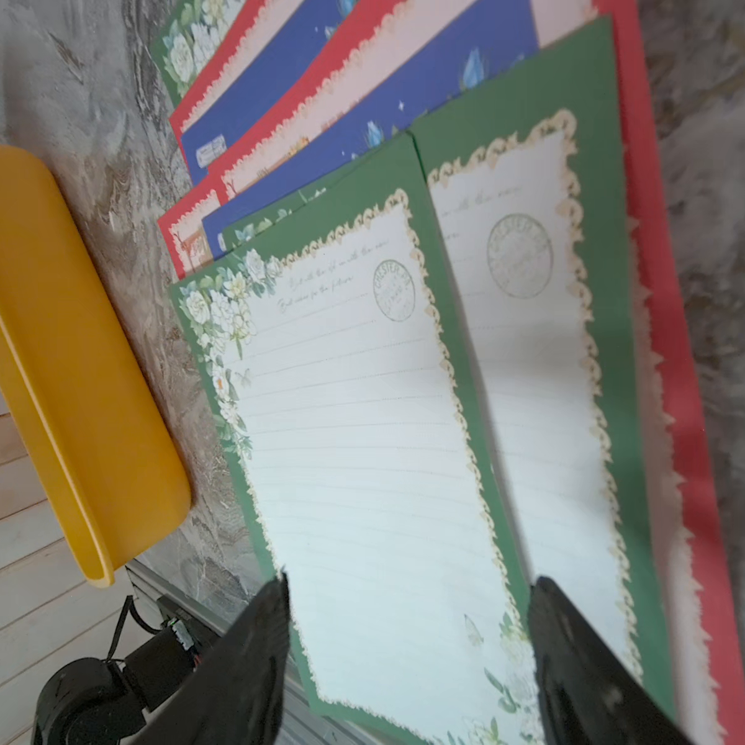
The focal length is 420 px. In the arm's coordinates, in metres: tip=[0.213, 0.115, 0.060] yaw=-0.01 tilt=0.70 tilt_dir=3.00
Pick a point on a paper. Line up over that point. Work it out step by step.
Paper: pixel (321, 327)
Where the gripper would land: (516, 493)
Offset right in the image ≈ -0.088 m
Offset up in the image ≈ 0.033 m
Image right, in the arm's axes = (cos(yaw), sin(yaw)) = (cos(-0.01), sin(-0.01)) = (1.000, -0.010)
Image up, in the arm's axes = (-sin(yaw), cos(yaw)) = (0.010, 1.000)
Move = offset right × image right + offset up × image up = -0.088 × (1.000, -0.010) + 0.033 × (0.010, 1.000) = (-0.088, 0.034) m
Goal = tip + move = (0.213, 0.115) + (-0.088, 0.034) = (0.125, 0.149) m
Distance to move = √((-0.088)² + 0.034²) = 0.094 m
Lined up to begin with (within 0.02 m)? 0.094 ≥ 0.02, so no
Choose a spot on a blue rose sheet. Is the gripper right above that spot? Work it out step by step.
Blue rose sheet: pixel (491, 37)
Where the gripper would land: (516, 493)
Offset right in the image ≈ -0.016 m
Offset up in the image ≈ 0.112 m
Image right, in the arm's axes = (cos(yaw), sin(yaw)) = (cos(-0.01), sin(-0.01)) = (1.000, -0.010)
Image up, in the arm's axes = (-sin(yaw), cos(yaw)) = (0.010, 1.000)
Move = offset right × image right + offset up × image up = -0.016 × (1.000, -0.010) + 0.112 × (0.010, 1.000) = (-0.015, 0.112) m
Goal = tip + move = (0.213, 0.115) + (-0.015, 0.112) = (0.198, 0.227) m
Distance to move = √((-0.015)² + 0.112²) = 0.113 m
Lined up (within 0.02 m)? 0.113 ≥ 0.02, so no
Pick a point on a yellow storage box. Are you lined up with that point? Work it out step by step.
Yellow storage box: pixel (40, 308)
Where the gripper would land: (516, 493)
Offset right in the image ≈ -0.336 m
Offset up in the image ≈ 0.009 m
Image right, in the arm's axes = (cos(yaw), sin(yaw)) = (cos(-0.01), sin(-0.01)) = (1.000, -0.010)
Image up, in the arm's axes = (-sin(yaw), cos(yaw)) = (0.010, 1.000)
Move = offset right × image right + offset up × image up = -0.336 × (1.000, -0.010) + 0.009 × (0.010, 1.000) = (-0.336, 0.012) m
Goal = tip + move = (0.213, 0.115) + (-0.336, 0.012) = (-0.123, 0.127) m
Distance to move = √((-0.336)² + 0.012²) = 0.336 m
Lined up (within 0.02 m)? 0.336 ≥ 0.02, so no
